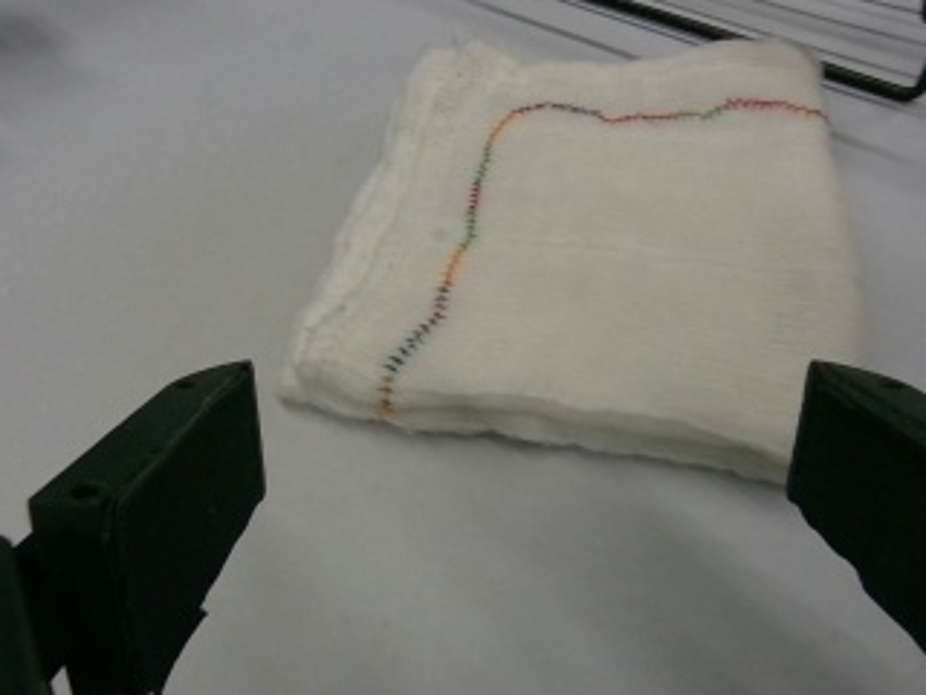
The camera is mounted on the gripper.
Would the cloth go between two walls 30 centimetres apart?
Yes.

